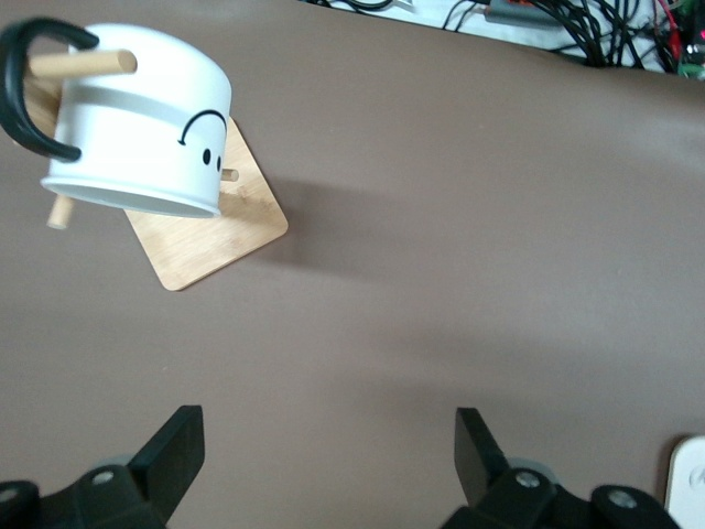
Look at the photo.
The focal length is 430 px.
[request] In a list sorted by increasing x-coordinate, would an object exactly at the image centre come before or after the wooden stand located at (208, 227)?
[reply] after
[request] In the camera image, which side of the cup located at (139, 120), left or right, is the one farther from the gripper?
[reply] left
